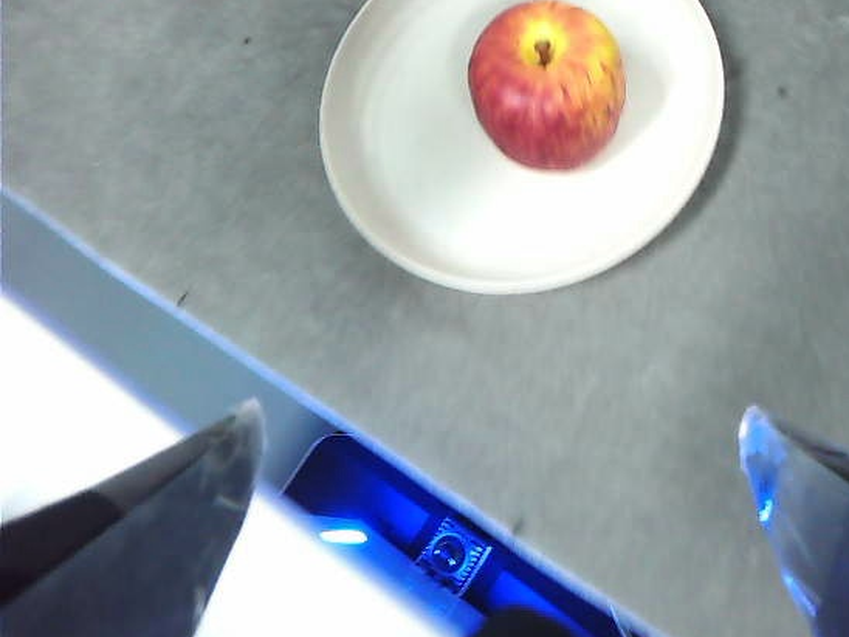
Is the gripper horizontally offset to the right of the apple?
No.

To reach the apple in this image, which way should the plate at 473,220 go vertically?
up

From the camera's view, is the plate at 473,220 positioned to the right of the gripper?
No.

